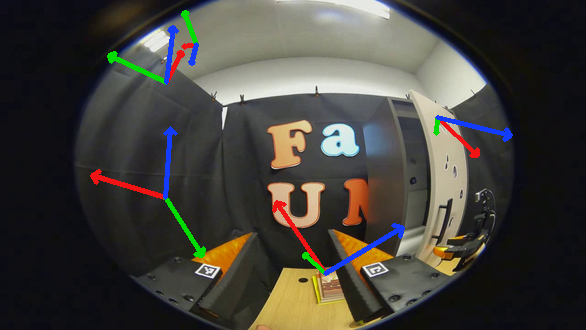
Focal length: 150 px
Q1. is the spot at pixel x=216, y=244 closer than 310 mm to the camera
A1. No

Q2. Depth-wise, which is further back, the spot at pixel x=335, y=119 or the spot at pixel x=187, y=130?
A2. The spot at pixel x=335, y=119

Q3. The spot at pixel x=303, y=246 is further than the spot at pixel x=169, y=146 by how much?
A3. 319 mm

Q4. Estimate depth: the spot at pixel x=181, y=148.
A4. 525 mm

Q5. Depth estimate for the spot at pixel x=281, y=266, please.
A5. 791 mm

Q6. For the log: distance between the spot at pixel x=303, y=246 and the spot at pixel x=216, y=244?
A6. 513 mm

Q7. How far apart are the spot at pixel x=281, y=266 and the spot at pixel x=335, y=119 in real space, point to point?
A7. 1176 mm

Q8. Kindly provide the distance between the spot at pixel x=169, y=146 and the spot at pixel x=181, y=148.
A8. 74 mm

